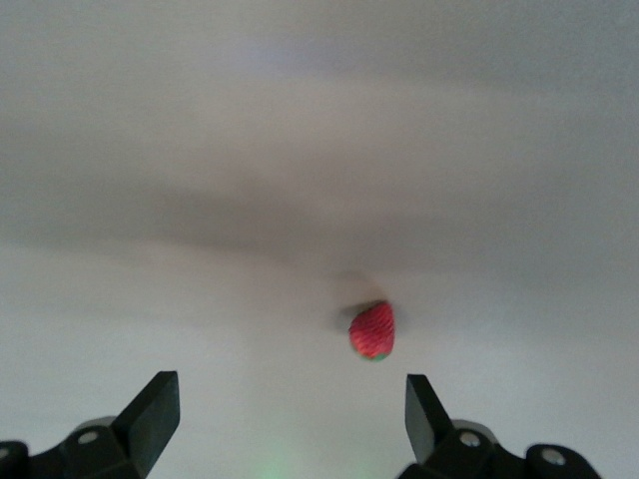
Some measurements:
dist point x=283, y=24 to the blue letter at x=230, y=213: Blue letter not visible.
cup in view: No.
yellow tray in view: No.
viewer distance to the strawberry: 25 centimetres.
